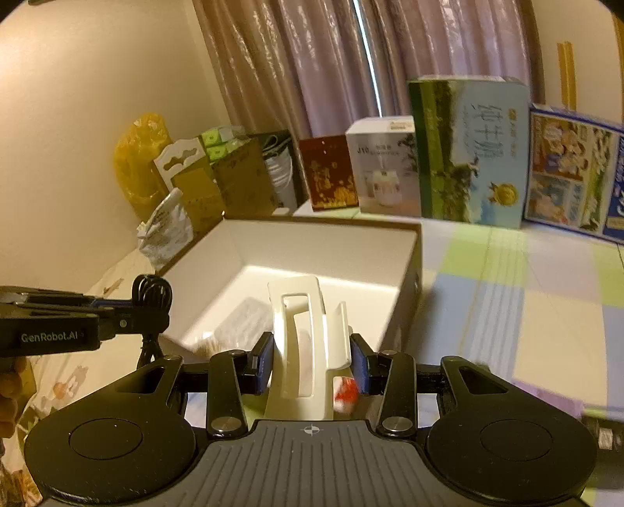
the surface at <518, 334> distance from viewpoint = 304 millimetres
depth reading for the surface at <276, 351> = 136 millimetres
depth to the surface at <114, 89> = 1098 millimetres
